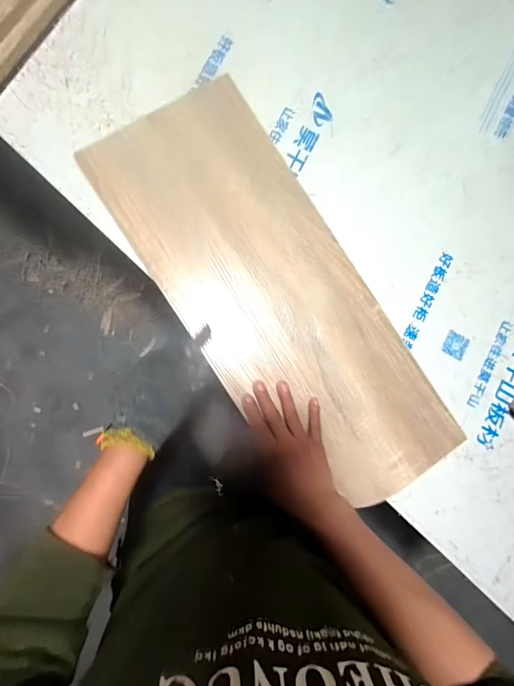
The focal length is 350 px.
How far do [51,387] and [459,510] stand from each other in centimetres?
123.7

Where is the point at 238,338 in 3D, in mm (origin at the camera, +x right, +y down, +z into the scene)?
(-24, -6, 455)

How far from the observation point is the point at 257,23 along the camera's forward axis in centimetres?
49.7

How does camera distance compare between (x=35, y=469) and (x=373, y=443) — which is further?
(x=35, y=469)

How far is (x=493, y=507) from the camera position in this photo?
49.0cm

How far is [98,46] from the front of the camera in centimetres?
47.4

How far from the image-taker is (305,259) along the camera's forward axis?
0.464 meters

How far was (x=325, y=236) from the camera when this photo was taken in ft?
1.535

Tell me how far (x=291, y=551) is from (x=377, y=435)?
190 millimetres

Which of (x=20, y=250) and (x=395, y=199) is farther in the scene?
(x=20, y=250)

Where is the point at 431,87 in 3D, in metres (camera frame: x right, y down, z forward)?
(0.251, -0.368, 0.503)

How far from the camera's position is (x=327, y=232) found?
1.535 feet

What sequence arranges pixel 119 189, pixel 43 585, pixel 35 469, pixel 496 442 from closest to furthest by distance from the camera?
pixel 43 585 → pixel 119 189 → pixel 496 442 → pixel 35 469

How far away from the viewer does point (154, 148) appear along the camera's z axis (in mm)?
455

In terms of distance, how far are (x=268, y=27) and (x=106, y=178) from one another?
12.70 inches

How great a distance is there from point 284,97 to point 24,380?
1.194 m

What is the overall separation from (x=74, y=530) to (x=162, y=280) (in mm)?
285

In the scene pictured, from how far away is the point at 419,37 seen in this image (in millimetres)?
514

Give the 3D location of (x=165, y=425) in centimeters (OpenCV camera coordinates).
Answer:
(-10.2, 9.1, 38.5)

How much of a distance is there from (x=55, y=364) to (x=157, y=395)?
102.8 centimetres

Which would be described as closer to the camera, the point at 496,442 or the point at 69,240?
the point at 496,442

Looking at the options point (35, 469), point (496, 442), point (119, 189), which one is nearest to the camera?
point (119, 189)

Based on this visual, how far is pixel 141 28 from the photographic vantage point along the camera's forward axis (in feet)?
1.578
